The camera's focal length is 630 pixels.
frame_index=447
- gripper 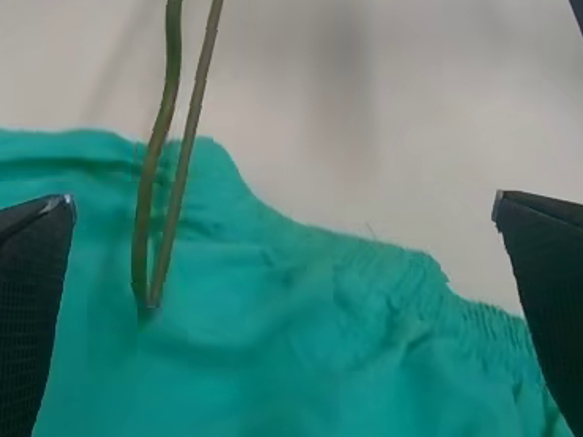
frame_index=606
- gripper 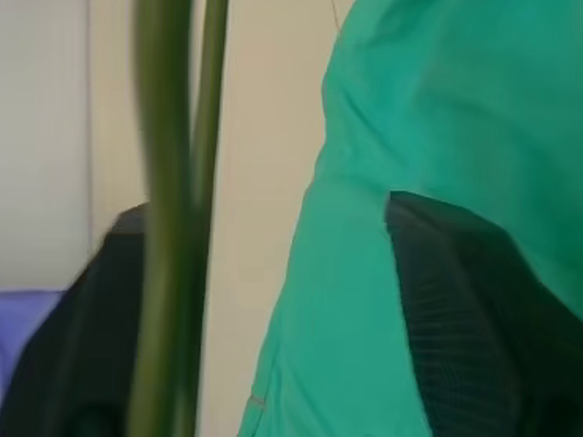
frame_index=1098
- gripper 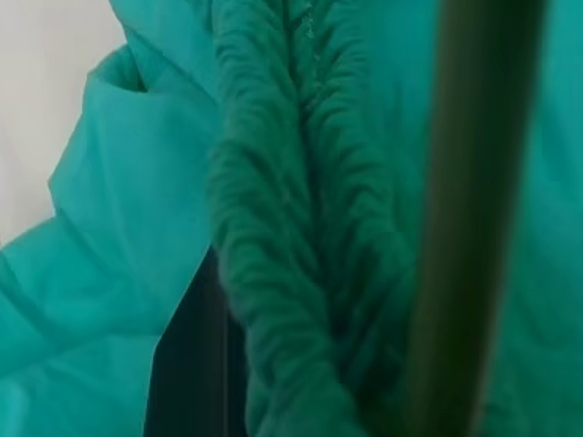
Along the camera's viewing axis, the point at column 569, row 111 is 142 mm out.
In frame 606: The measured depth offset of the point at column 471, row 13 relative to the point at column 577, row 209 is 28 mm.
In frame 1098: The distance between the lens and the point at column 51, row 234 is 144 mm.
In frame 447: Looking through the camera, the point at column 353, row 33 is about 369 mm away.
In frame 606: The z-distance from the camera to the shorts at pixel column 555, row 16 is 159 mm.
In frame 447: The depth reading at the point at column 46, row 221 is 88 mm.
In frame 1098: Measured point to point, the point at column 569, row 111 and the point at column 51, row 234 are 121 mm apart.
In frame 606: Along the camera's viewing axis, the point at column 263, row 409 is 298 mm out.
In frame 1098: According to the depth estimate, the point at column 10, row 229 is 199 mm from the camera.
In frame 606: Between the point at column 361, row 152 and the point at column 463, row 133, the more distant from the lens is the point at column 361, row 152.
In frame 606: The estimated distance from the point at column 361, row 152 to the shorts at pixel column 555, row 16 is 90 mm.
